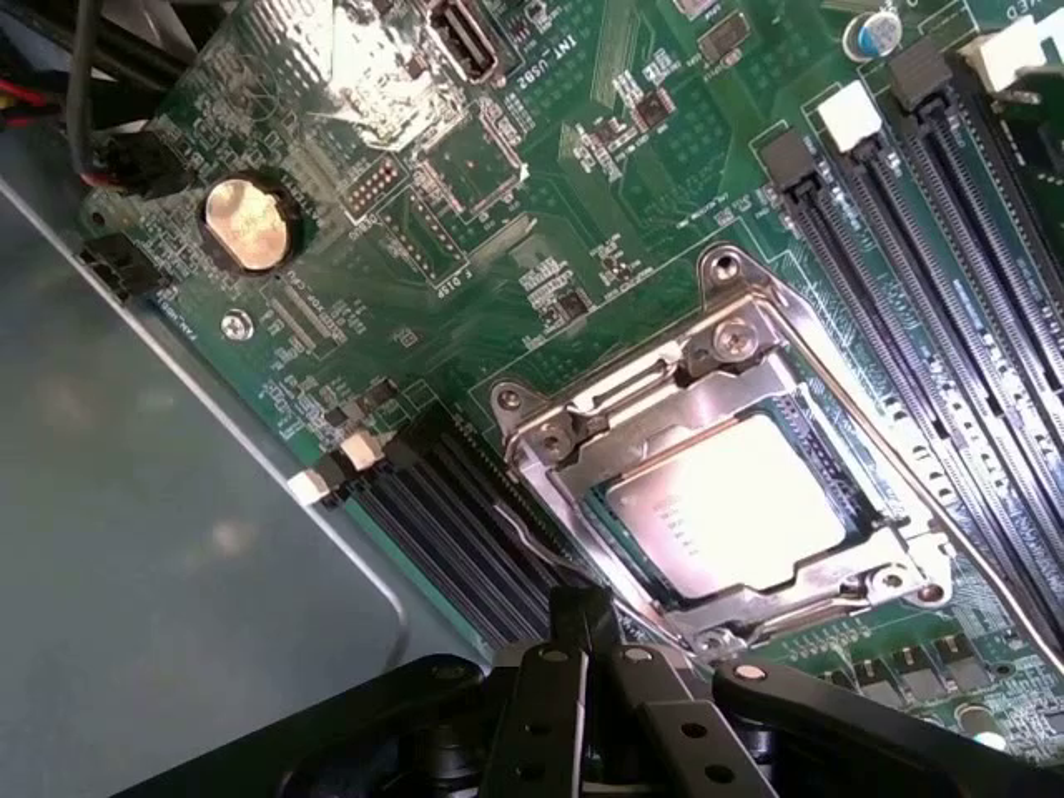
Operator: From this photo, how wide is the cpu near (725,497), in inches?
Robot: 1.7 in.
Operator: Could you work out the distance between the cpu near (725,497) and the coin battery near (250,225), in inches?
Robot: 4.8 in.
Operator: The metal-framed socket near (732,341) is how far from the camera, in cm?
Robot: 13.3 cm.
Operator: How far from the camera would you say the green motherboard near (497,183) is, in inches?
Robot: 5.3 in.
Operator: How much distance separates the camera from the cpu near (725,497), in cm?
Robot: 14.7 cm.
